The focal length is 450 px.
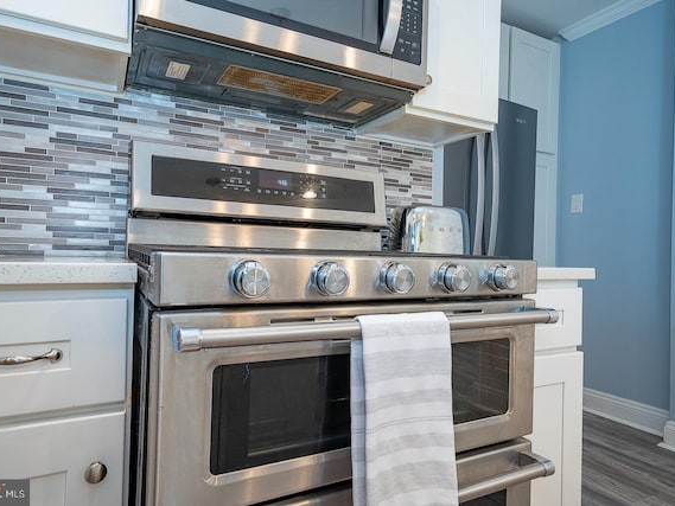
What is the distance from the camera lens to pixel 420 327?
84 centimetres

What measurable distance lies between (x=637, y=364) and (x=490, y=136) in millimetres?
1583

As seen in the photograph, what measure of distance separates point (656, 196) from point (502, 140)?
1002 millimetres

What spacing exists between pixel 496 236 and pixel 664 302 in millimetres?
1057

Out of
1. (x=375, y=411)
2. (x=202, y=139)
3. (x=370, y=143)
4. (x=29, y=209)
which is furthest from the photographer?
(x=370, y=143)

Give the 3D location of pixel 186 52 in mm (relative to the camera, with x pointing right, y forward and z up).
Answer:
(-360, 1065, 479)

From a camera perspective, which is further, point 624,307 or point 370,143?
point 624,307

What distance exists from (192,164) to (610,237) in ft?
8.42

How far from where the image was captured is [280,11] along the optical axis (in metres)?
1.11

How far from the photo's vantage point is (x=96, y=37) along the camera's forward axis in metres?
0.97

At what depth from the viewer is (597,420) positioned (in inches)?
105

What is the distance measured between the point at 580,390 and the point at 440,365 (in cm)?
74

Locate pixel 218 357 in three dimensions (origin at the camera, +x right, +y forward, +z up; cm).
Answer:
(-19, 71, -16)

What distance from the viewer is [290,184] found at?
4.40 ft

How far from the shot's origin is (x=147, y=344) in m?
0.70

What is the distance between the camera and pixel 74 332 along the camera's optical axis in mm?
737

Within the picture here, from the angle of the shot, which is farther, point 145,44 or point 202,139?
point 202,139

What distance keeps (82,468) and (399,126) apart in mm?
1311

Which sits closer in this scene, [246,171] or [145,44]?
[145,44]

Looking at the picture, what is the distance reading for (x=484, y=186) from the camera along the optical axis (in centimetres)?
222

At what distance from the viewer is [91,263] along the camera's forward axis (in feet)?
2.44

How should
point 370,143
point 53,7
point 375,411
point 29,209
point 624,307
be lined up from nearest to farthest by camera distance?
point 375,411 < point 53,7 < point 29,209 < point 370,143 < point 624,307

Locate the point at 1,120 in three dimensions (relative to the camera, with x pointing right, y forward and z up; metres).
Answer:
(-0.85, 1.12, 0.34)
